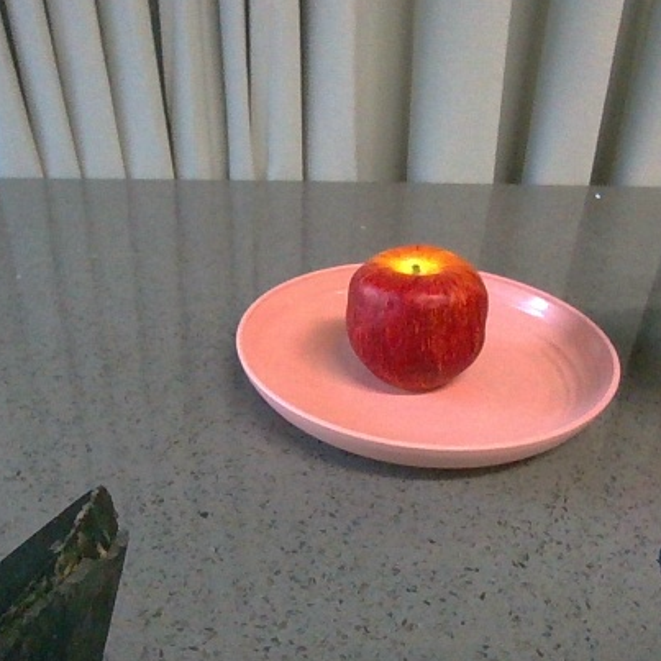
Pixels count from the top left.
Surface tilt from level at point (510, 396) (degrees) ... 2
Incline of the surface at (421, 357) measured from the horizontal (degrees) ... 81
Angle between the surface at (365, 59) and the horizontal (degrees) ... 87
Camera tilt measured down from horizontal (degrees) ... 27
